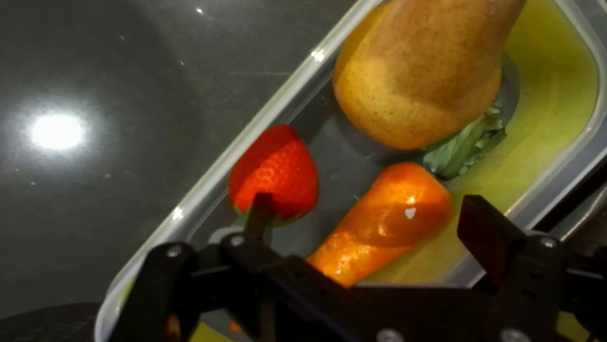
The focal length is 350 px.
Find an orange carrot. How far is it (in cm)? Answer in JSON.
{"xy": [398, 209], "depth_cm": 17.1}
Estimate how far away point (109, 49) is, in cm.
17.9
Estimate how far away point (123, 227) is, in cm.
19.9
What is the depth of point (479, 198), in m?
0.150
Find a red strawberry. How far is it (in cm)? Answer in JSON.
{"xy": [280, 166], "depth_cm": 15.9}
